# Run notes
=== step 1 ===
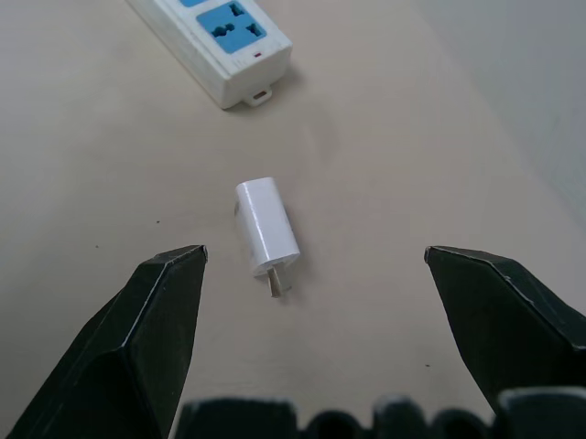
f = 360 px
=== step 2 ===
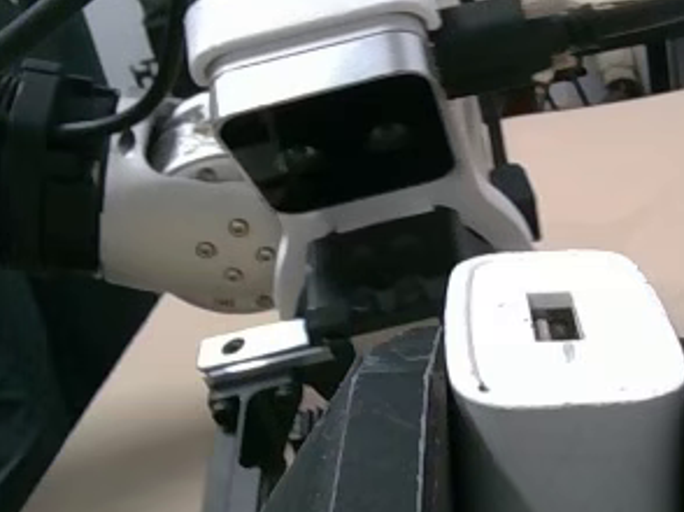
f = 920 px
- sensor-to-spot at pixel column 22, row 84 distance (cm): 26.5
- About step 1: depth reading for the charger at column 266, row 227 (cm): 19.5
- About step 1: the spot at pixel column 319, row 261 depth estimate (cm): 22.5
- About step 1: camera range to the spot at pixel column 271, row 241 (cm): 19.3
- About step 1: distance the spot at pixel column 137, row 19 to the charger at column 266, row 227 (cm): 18.5
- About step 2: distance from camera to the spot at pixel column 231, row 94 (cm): 15.9
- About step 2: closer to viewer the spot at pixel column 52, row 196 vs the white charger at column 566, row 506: white charger at column 566, row 506
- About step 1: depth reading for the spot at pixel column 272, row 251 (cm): 19.1
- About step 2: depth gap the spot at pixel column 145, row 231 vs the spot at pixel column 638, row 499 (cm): 19.2
